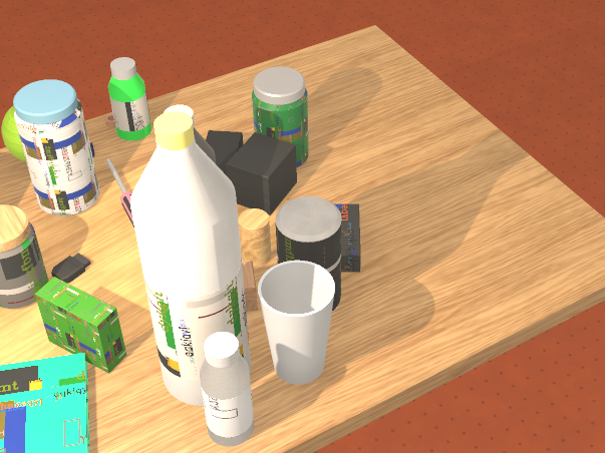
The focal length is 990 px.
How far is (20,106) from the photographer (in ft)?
3.515

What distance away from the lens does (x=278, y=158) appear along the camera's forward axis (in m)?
1.142

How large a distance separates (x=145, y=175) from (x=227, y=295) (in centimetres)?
13.6

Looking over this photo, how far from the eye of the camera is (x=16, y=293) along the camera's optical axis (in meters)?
1.039

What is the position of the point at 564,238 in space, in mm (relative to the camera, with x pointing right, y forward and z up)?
(302, 1123, -13)

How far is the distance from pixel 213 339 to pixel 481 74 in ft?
7.027

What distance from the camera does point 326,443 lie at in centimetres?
95.7

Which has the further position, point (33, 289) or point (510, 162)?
point (510, 162)

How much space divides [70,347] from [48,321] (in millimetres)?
35

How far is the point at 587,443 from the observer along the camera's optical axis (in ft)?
6.324

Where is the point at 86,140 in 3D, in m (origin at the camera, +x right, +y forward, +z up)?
(-0.242, 1.123, 0.096)

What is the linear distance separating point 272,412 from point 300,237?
0.564 feet

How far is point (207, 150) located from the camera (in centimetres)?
102.1

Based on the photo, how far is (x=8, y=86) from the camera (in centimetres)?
284.0

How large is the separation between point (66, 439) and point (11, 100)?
203.6 cm

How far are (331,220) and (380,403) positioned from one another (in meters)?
0.186

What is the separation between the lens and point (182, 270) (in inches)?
32.84

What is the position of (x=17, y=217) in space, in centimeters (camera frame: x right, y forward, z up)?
(-28.9, 101.7, 0.9)

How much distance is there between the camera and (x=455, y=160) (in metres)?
1.227
